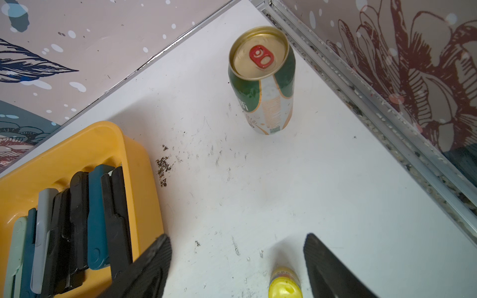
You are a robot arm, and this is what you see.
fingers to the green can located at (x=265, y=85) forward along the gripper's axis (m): 0.090
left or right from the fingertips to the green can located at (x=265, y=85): right
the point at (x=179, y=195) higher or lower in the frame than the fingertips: higher
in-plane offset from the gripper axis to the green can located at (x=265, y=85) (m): 0.023 right and 0.068 up
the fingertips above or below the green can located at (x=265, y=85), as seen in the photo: below
